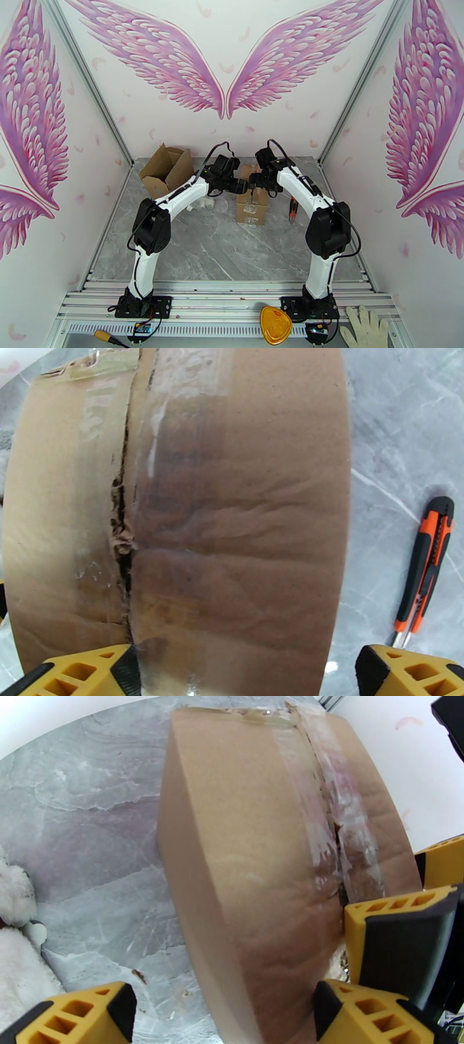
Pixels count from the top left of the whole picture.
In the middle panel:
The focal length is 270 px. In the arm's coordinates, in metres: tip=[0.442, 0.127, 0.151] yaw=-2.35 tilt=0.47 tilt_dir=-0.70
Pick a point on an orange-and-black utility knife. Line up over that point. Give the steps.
Orange-and-black utility knife: pixel (425, 564)
Spot straight below the gripper: (257, 584)
Error right in the image ≈ 0.163 m
Error up in the image ≈ 0.014 m
Image right, in the arm's axes = (cos(yaw), sin(yaw)) = (cos(-2.35), sin(-2.35)) = (-0.703, -0.711)
Image up, in the arm's axes = (-sin(yaw), cos(yaw)) = (0.711, -0.703)
Move = error right · image right + error up · image up = 0.163 · (-0.703, -0.711) + 0.014 · (0.711, -0.703) = (-0.105, -0.126) m
Goal = tip + move = (0.442, 0.127) + (-0.105, -0.126) = (0.337, 0.001) m
Distance to move = √((-0.105)² + (-0.126)²) = 0.164 m
Lined up already (within 0.02 m)? 0.164 ≥ 0.02, so no
